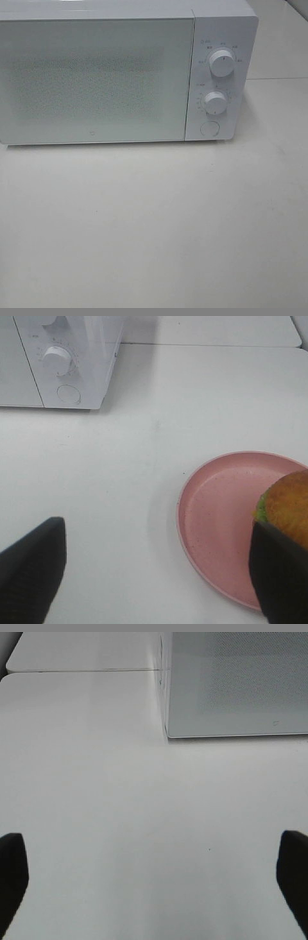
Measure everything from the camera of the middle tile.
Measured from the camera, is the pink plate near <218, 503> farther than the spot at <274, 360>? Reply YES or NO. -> NO.
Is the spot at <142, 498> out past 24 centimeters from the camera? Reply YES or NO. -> YES.
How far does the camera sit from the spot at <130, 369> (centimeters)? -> 61.4 centimeters, roughly.
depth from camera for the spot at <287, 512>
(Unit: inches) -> Looks like 11.7 inches.
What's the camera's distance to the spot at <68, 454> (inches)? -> 18.6 inches, roughly.
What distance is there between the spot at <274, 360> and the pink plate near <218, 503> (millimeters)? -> Looks like 376 millimeters.
